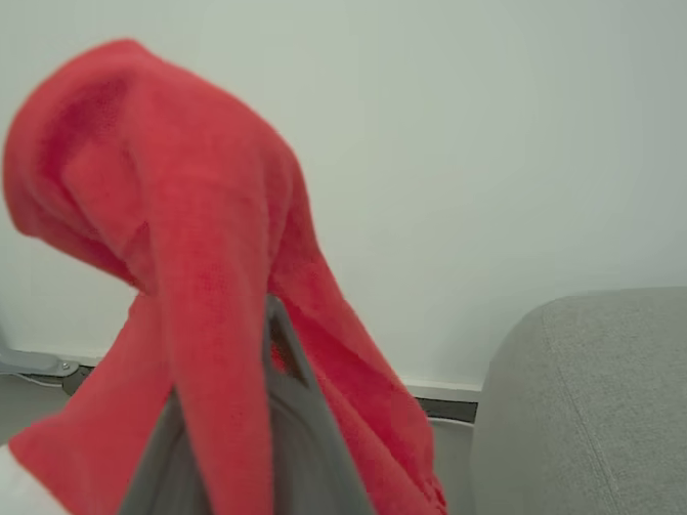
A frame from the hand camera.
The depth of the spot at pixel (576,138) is 60 cm.
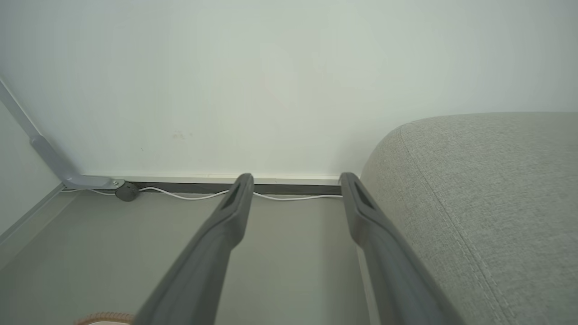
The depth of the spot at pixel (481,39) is 36 cm.
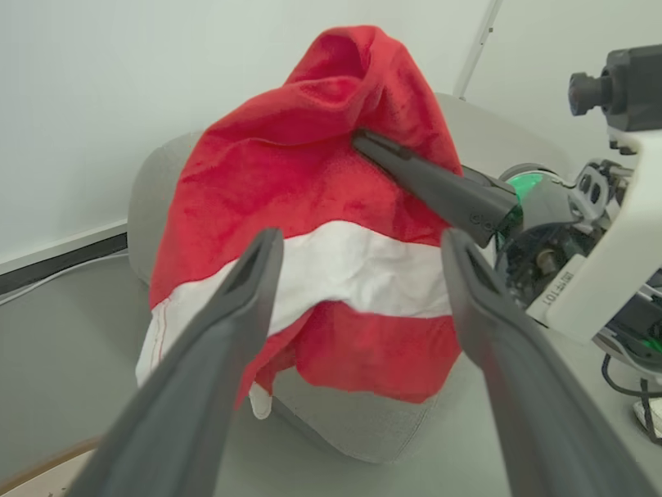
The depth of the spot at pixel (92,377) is 59 cm.
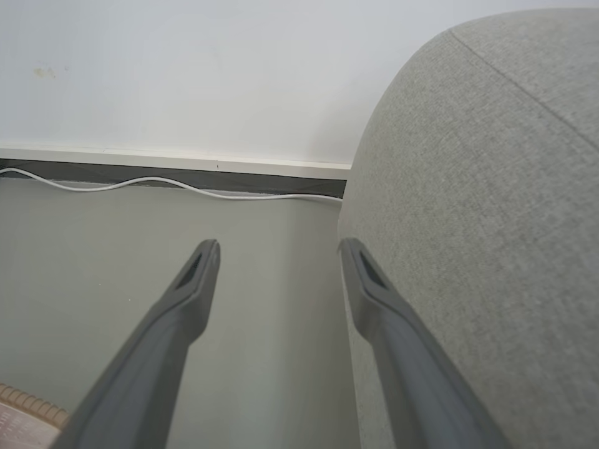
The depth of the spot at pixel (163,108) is 45 cm.
